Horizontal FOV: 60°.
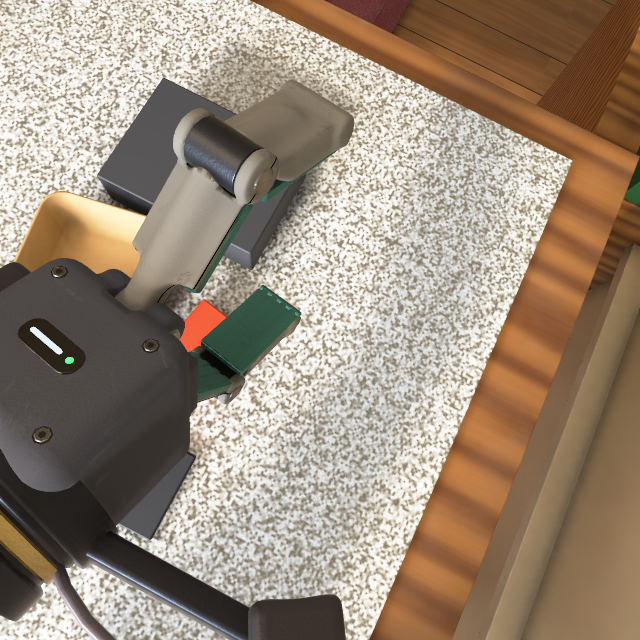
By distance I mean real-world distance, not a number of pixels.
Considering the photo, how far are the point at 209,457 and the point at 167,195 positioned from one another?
1.274 ft

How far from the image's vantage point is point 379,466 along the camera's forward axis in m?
0.513

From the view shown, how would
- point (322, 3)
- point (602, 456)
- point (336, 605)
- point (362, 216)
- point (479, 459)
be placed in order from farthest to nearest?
point (602, 456) → point (322, 3) → point (362, 216) → point (479, 459) → point (336, 605)

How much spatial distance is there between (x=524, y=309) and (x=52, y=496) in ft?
1.715

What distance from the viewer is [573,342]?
0.947m

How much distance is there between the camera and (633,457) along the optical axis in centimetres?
64.2

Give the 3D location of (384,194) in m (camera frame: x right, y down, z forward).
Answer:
(0.068, -0.132, 0.576)

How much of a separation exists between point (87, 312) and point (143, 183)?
0.396 m

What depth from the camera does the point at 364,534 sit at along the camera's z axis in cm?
49.9

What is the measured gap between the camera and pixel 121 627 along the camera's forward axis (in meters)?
0.465

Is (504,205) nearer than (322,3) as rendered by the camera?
Yes

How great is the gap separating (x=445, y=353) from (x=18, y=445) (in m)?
0.464

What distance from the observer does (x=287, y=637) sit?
133 mm

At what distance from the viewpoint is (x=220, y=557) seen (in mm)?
484

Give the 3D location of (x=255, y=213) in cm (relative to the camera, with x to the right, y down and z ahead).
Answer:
(-6.0, -9.9, 50.8)

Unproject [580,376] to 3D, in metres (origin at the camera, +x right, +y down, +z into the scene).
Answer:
(0.367, 0.080, 0.773)

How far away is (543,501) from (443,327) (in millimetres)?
333

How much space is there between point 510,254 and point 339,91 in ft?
0.837

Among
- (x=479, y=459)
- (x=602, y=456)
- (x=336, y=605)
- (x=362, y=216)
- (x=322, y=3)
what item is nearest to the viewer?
(x=336, y=605)

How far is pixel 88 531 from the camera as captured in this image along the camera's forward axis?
0.444ft

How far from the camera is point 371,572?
1.614 feet

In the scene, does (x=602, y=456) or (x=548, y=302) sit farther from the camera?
(x=602, y=456)
